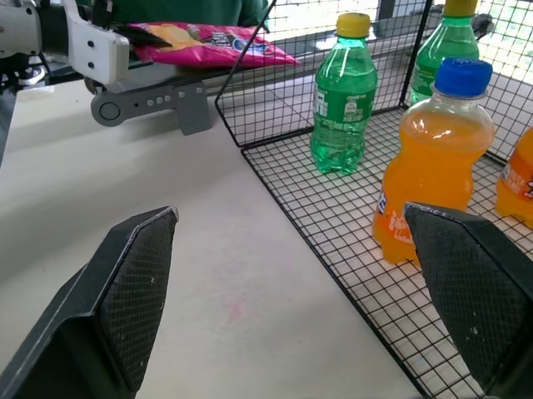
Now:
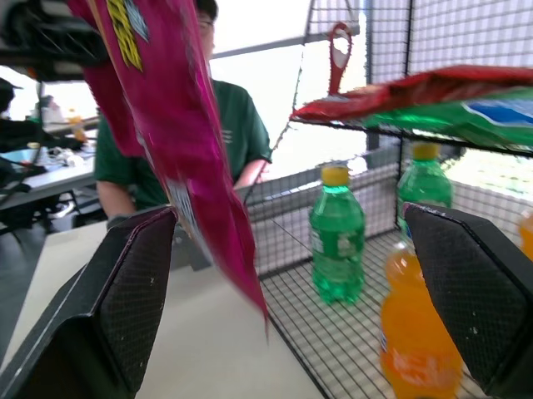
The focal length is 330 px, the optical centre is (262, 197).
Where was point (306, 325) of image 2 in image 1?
[300, 191]
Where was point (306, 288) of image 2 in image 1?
[302, 157]
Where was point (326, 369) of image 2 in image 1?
[318, 230]
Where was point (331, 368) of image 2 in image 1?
[323, 230]
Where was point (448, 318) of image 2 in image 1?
on the gripper
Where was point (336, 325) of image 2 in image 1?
[331, 193]
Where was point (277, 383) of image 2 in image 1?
[269, 240]
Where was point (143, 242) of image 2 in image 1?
on the gripper
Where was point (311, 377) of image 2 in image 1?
[303, 236]
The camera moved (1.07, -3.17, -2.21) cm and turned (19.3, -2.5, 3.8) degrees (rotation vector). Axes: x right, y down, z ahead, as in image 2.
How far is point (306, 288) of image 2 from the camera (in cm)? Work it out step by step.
Match in image 1: (302, 157)
Lens distortion: small
Without the rotation = (302, 157) rotated by (-19.3, 2.5, -3.8) degrees = (319, 266)
Parallax in y = 266 - 288 = -22 px
Pixels from centre = 266 - 197 = 69 px
Depth = (focal length * move down - pixels from centre * move ahead) / parallax = (330 * (-3.17) - 69 * (-2.21)) / (-22) = (-1046.1 - (-152.49)) / (-22) = -893.61 / (-22) = 40.6 cm
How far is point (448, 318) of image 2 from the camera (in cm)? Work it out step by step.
Match in image 1: it moves with the camera, so can't triangulate
Depth ≈ 7.9 cm
